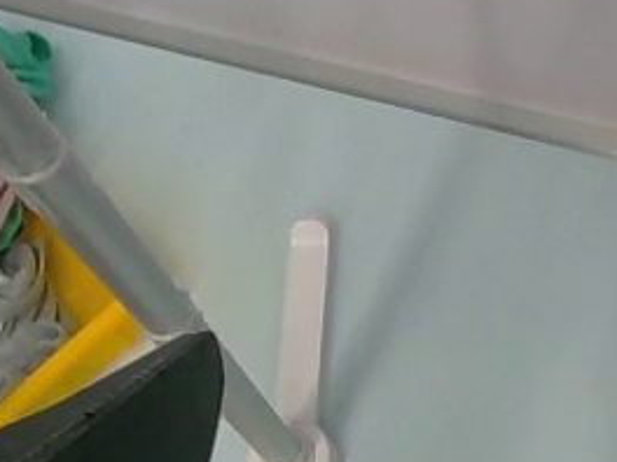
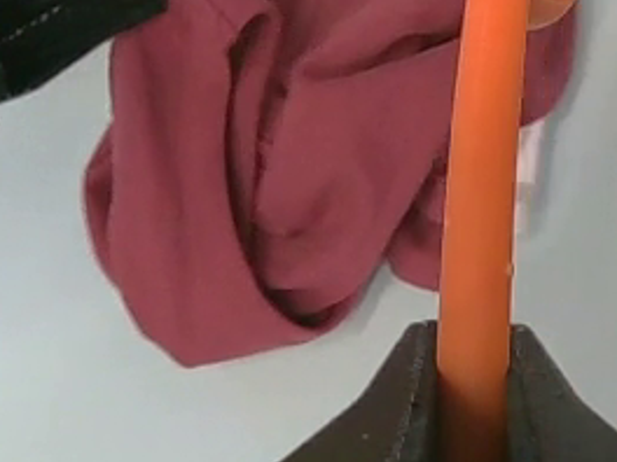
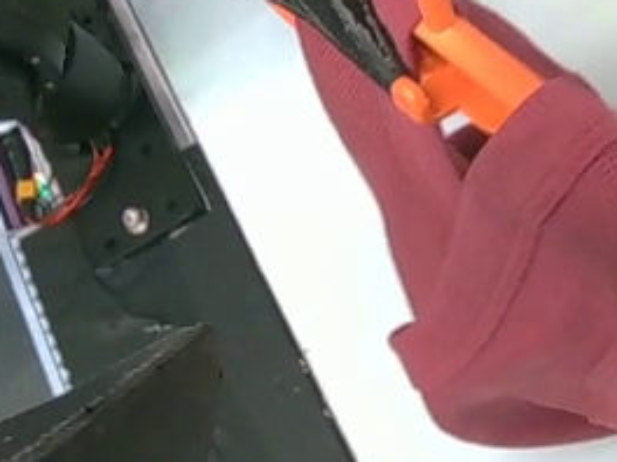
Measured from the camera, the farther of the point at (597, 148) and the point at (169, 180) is the point at (169, 180).
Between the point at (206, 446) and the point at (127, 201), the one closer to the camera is the point at (206, 446).
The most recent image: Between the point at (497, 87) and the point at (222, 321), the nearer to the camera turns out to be the point at (497, 87).
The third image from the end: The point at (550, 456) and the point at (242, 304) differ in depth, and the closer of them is the point at (550, 456).
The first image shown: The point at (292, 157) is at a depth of seven hundred sixty-four millimetres.
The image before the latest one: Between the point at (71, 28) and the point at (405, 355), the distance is two hundred ninety-three millimetres.
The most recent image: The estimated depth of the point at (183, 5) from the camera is five hundred seventy-six millimetres.
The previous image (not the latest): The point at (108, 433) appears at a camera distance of four hundred eighty-four millimetres.
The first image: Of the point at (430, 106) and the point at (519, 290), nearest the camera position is the point at (519, 290).
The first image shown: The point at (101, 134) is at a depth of eight hundred twenty-two millimetres.
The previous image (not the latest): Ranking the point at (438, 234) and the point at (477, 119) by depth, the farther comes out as the point at (438, 234).
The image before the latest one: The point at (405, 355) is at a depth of one hundred twenty-four millimetres.
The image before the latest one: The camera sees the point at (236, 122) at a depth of four hundred twenty-three millimetres.
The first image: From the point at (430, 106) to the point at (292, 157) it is one hundred twenty-one millimetres.
